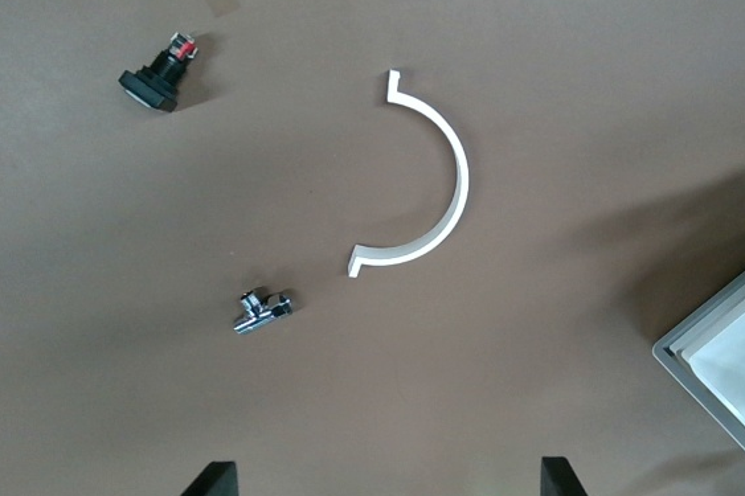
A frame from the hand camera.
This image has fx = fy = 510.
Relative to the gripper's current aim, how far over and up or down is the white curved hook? 3.9 cm to the left, 5.1 cm up
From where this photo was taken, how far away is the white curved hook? 50.3 cm
